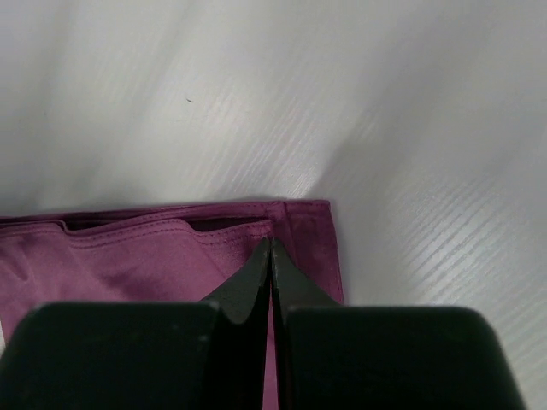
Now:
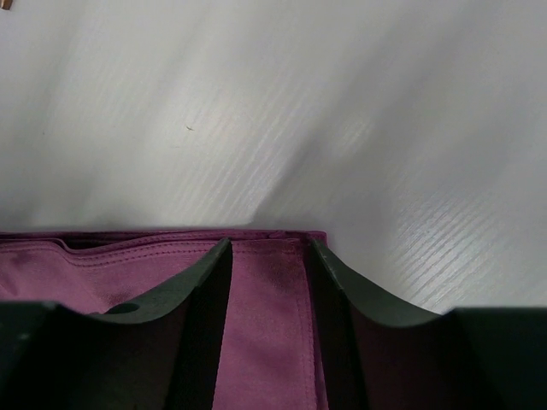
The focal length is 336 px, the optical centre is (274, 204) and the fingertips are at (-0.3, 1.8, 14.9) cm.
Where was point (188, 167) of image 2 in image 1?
[189, 141]
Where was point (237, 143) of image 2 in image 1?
[238, 113]
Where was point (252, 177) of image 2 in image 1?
[254, 147]
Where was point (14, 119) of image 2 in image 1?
[16, 101]
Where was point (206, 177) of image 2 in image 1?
[207, 150]
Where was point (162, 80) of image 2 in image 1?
[162, 53]
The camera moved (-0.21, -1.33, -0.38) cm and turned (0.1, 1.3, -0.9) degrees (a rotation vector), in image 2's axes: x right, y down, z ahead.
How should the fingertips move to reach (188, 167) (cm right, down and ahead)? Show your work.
In image 1: (189, 141)
Lens distortion: small
With the camera's turn undone = (189, 141) rotated by (-0.1, -1.3, 0.9) degrees = (182, 140)
Shift in y = 140 - 167 = -27 px
Pixels from centre = 140 - 204 = -64 px
Depth = (focal length * move down - pixels from centre * move ahead) / shift = (336 * (-1.33) - (-64) * (-0.38)) / (-27) = (-446.88 - 24.32) / (-27) = -471.2 / (-27) = 17.5 cm
Right of the camera = (x - centre x) * depth / focal length = (188 - 274) * 17.5 / 336 = -4.5 cm
Down from the camera = (y - centre y) * depth / focal length = (167 - 204) * 17.5 / 336 = -1.9 cm
From the fingertips = (right, down, depth) - fingertips = (-4.5, -1.9, 17.5) - (-0.3, 1.8, 14.9) = (-4.2, -3.7, 2.6) cm
Would the fingertips close on that exact spot? no
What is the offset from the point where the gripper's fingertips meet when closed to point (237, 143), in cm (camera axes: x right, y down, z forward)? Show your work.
In image 1: (238, 113)
Lens distortion: small
With the camera's turn undone = (238, 113) rotated by (-0.1, -1.3, 0.9) degrees = (232, 113)
Shift in y = 113 - 143 = -30 px
Pixels from centre = 113 - 204 = -91 px
Depth = (focal length * move down - pixels from centre * move ahead) / shift = (336 * (-1.33) - (-91) * (-0.38)) / (-30) = (-446.88 - 34.58) / (-30) = -481.46 / (-30) = 16.0 cm
Right of the camera = (x - centre x) * depth / focal length = (237 - 274) * 16.0 / 336 = -1.8 cm
Down from the camera = (y - centre y) * depth / focal length = (143 - 204) * 16.0 / 336 = -2.9 cm
From the fingertips = (right, down, depth) - fingertips = (-1.8, -2.9, 16.0) - (-0.3, 1.8, 14.9) = (-1.5, -4.7, 1.1) cm
Would the fingertips close on that exact spot? no
